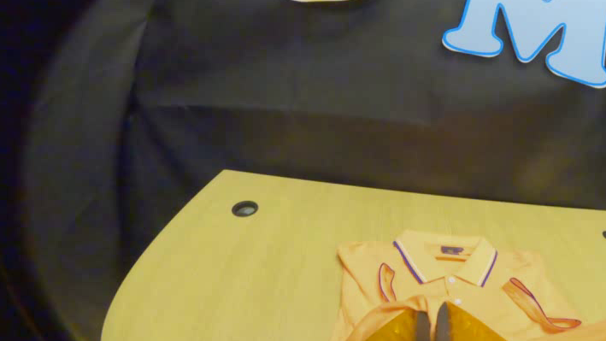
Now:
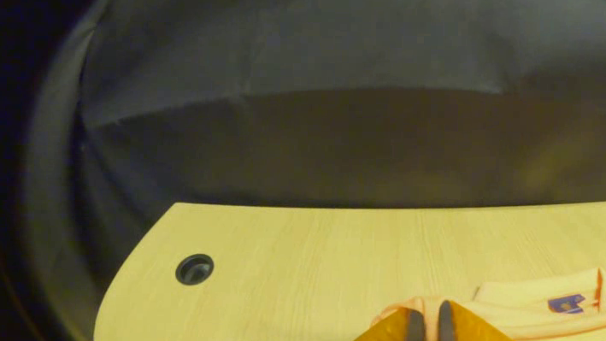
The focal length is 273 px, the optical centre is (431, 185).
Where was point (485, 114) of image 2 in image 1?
[422, 136]
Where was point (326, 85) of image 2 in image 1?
[339, 111]
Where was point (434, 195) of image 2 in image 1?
[390, 178]
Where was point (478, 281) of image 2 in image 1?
[400, 222]
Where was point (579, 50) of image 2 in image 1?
[486, 100]
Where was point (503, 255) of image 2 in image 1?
[420, 213]
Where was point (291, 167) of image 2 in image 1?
[312, 152]
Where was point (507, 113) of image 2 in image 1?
[435, 136]
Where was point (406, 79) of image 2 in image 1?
[381, 113]
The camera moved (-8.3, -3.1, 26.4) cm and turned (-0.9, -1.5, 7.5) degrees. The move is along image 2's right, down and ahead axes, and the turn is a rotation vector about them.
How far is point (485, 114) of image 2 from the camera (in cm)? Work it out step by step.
In image 1: (422, 136)
Lens distortion: too large to triangulate
Depth by eye ~ 30.6 cm
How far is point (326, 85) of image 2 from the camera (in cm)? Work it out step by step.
In image 1: (339, 111)
Lens distortion: too large to triangulate
Depth by eye ~ 27.1 cm
